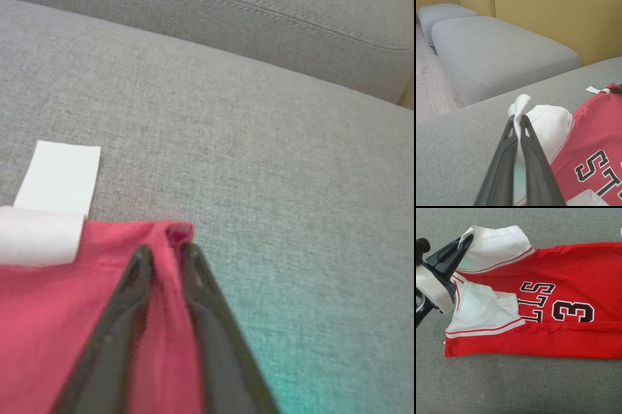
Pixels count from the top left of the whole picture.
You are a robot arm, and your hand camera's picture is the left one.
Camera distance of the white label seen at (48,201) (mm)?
around 96 mm

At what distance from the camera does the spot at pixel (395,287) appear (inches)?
around 5.0 in

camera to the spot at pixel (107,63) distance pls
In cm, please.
around 14.5 cm

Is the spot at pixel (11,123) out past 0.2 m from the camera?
nope

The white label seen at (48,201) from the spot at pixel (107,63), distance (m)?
around 0.087 m

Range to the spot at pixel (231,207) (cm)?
around 12.0 cm

